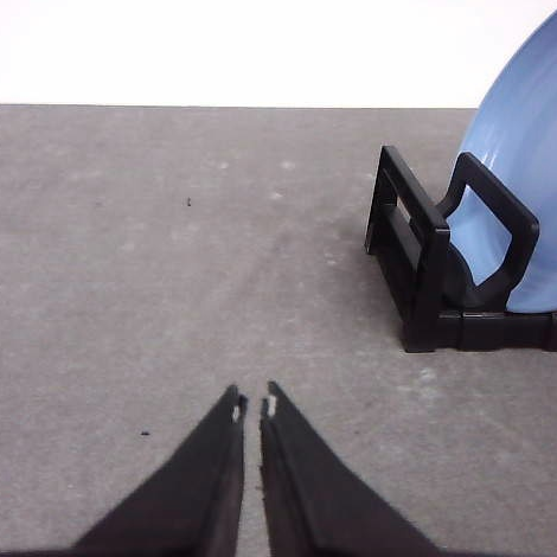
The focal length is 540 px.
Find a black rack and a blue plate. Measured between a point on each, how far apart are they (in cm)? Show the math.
Black rack: at (447, 311), depth ≈ 30.8 cm
Blue plate: at (542, 129), depth ≈ 37.0 cm
Gap across the image ≈ 14.8 cm
Depth gap = 37.0 - 30.8 = 6.2 cm
Distance = √(gap across the image² + depth gap²) = √(14.8² + 6.2²) = 16.0 cm
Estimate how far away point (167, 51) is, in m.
0.663
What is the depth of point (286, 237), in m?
0.419
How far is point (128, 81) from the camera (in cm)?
68.3
